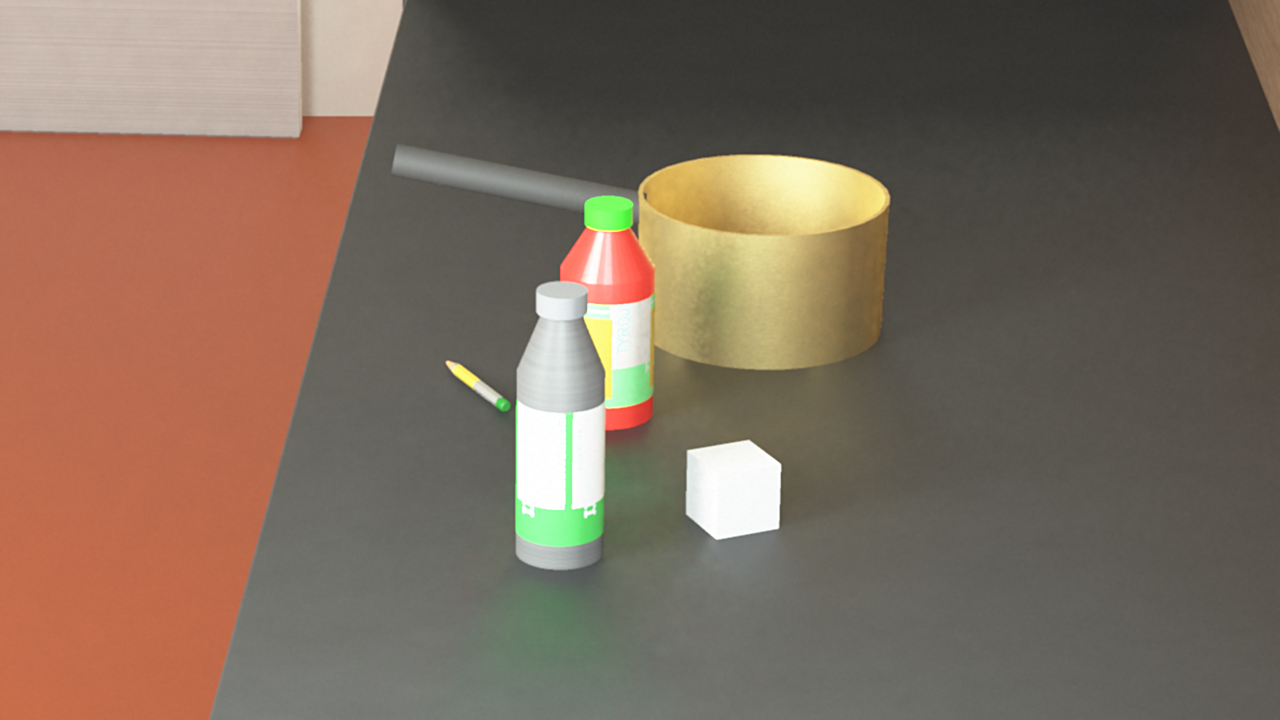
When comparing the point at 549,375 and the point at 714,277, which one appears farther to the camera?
the point at 714,277

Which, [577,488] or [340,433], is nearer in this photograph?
[577,488]

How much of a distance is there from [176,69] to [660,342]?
2.570 meters

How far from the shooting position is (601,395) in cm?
242.8

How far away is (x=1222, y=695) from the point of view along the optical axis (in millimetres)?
2307

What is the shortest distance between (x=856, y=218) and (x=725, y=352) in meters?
0.164

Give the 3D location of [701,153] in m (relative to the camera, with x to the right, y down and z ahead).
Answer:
(0.047, -0.159, 3.187)

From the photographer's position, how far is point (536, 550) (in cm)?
245.2

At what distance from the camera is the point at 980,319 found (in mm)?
2857

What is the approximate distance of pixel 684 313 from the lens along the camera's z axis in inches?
108.93

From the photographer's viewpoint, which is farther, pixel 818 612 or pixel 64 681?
pixel 64 681

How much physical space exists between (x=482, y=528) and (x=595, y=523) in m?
0.087

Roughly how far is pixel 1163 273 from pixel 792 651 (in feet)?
2.302

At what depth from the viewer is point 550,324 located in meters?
2.412

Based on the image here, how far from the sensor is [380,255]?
2.959 meters

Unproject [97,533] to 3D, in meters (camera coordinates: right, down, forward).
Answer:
(-0.539, 0.172, 4.120)

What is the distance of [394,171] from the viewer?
279.0 centimetres

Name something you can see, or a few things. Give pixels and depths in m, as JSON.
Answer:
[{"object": "pencil", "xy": [479, 386], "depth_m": 2.708}, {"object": "bottle", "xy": [560, 435], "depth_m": 2.421}]
